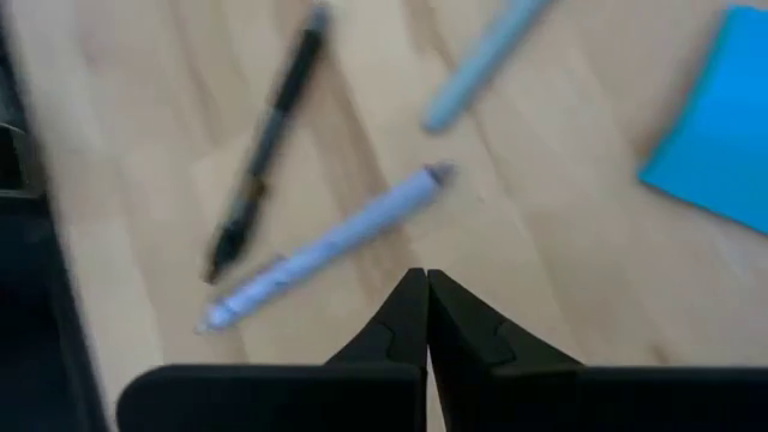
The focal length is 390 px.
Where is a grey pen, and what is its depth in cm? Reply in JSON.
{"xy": [235, 229], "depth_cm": 18.2}
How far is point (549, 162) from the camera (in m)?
0.154
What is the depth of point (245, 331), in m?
0.188
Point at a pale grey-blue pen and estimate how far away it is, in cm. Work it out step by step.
Pixel: (505, 34)
Edges: (470, 50), (495, 69)
Apparent span = √((495 − 470)² + (69 − 50)²) = 31 px
Real span ≈ 1.3 cm
Depth = focal length × real span ÷ apparent span = 390 × 1.3 ÷ 31 = 16.4 cm
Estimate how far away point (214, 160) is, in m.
0.198
